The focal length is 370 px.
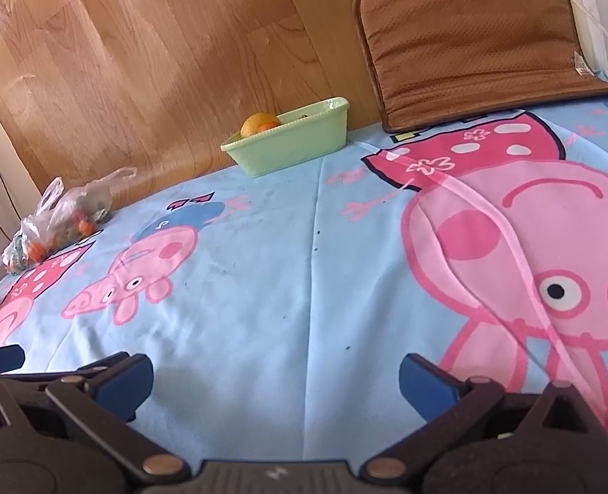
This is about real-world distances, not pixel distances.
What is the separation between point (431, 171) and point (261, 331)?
0.192 metres

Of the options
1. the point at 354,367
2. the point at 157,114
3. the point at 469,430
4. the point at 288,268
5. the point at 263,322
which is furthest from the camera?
the point at 157,114

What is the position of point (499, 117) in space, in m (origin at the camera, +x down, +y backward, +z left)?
(-0.147, -0.365, -0.220)

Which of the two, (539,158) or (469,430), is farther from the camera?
(539,158)

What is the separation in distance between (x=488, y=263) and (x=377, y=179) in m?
0.157

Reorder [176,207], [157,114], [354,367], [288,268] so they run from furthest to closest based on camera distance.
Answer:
[157,114] > [176,207] > [288,268] > [354,367]

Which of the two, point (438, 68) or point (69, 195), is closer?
point (438, 68)

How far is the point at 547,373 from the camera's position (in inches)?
4.96

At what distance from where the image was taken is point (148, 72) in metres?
0.549

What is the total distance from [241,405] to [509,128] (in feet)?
1.152

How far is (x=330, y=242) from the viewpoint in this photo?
0.860 ft

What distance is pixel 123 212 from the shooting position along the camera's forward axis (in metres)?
0.598

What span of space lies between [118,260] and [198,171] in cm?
28.1

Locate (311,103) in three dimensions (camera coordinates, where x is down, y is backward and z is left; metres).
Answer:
(-0.231, -0.576, -0.014)

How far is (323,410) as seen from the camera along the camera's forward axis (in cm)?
15.1

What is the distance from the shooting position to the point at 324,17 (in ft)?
1.611

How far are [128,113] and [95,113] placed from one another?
3.01 inches

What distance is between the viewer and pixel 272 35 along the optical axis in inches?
20.13

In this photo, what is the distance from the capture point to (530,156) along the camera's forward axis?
0.264m

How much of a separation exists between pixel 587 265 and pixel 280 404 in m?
0.174

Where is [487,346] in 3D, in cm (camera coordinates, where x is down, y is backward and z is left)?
(4.3, -15.0, -8.3)

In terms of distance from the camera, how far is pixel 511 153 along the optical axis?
0.913 ft

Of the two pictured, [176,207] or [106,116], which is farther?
[106,116]
